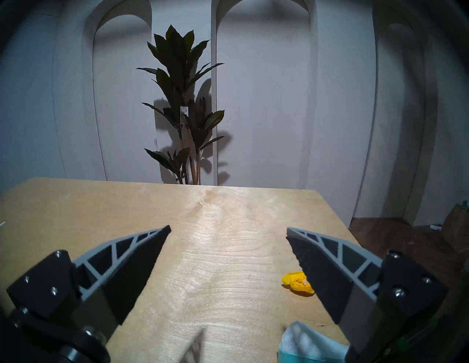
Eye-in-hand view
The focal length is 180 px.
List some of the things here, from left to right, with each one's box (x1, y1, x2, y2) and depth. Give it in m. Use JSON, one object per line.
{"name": "green potted plant", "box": [137, 25, 224, 184], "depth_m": 1.003}
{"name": "yellow crumpled object", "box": [282, 271, 315, 294], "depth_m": 0.208}

